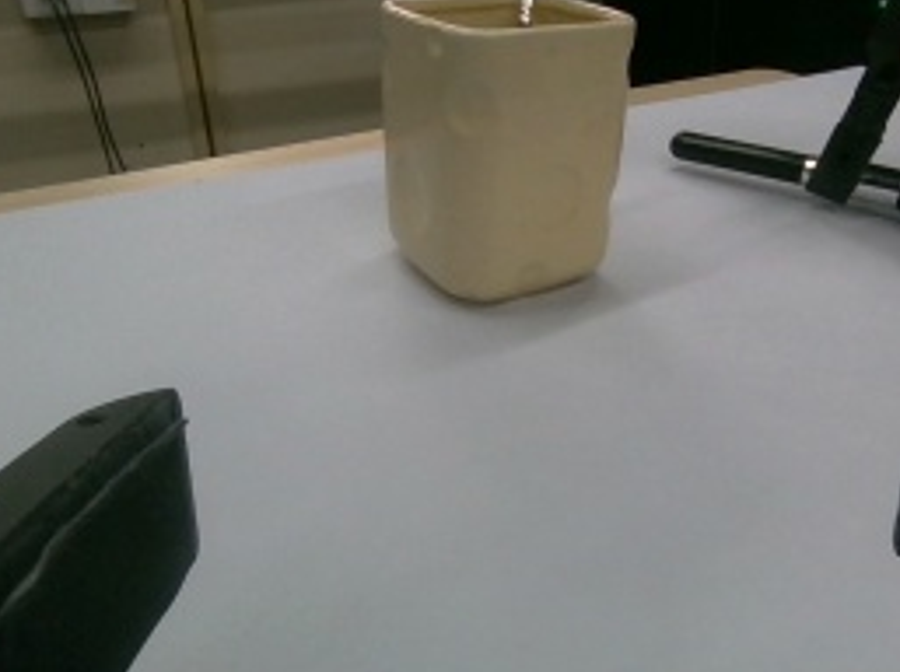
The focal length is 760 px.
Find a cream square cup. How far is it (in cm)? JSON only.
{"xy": [502, 92], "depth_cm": 26.5}
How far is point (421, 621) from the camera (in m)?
0.191
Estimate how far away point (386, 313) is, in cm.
31.5
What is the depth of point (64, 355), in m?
0.286
